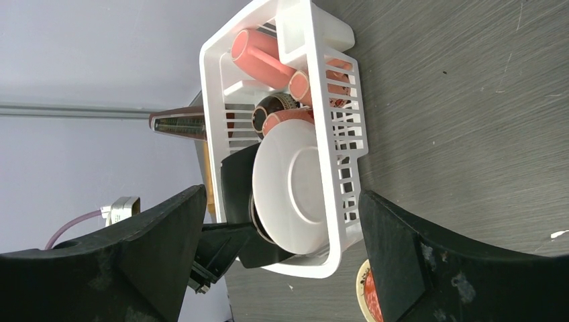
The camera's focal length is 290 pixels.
whats the distance to the plate at (287, 178) from the gripper fingers

23.8 cm.

